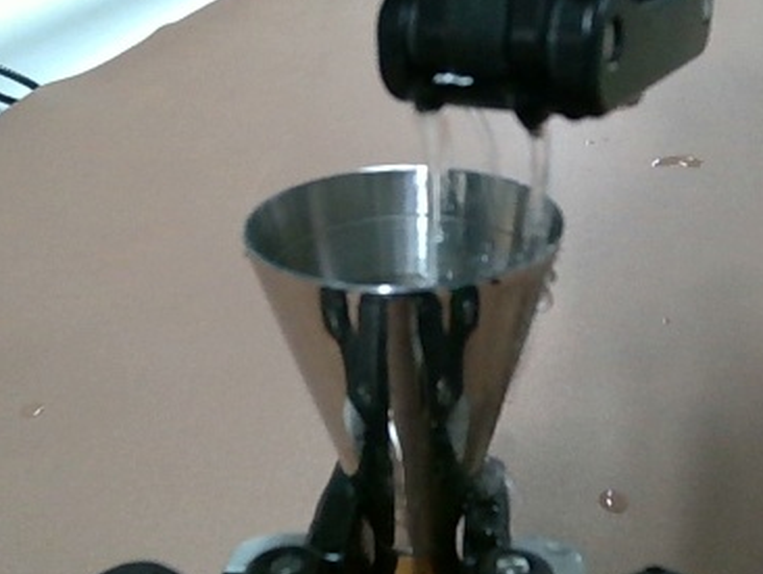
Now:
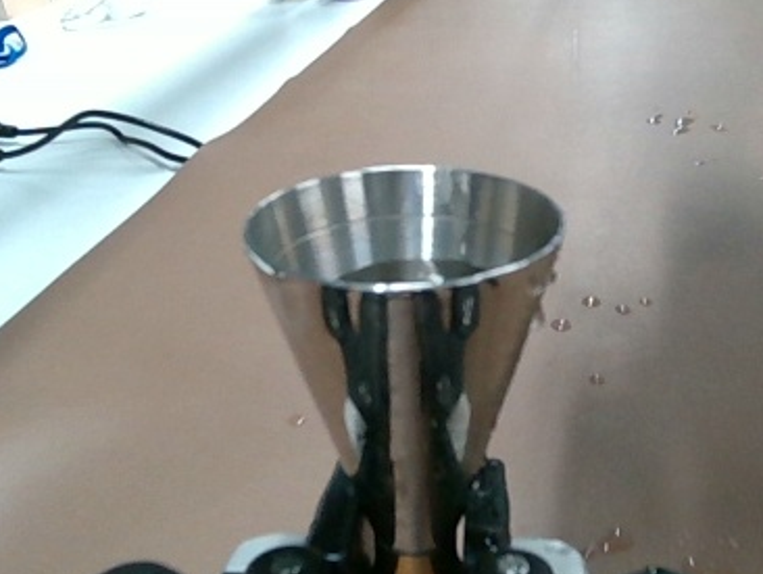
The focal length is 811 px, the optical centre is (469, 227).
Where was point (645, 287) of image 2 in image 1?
hidden
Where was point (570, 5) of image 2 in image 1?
out of view
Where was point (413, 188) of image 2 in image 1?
moved
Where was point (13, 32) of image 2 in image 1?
out of view
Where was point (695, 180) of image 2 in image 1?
[579, 160]
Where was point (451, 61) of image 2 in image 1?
[348, 20]
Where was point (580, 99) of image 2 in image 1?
hidden
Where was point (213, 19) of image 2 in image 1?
out of view
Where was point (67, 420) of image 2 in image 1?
out of view
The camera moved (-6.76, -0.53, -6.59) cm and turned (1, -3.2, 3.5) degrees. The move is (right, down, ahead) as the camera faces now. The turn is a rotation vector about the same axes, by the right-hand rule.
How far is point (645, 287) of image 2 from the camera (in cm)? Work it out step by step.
In image 1: hidden, so can't triangulate
Estimated depth ≈ 47.9 cm
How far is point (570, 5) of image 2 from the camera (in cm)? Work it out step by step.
In image 1: out of view, so can't triangulate
Estimated depth ≈ 104.4 cm
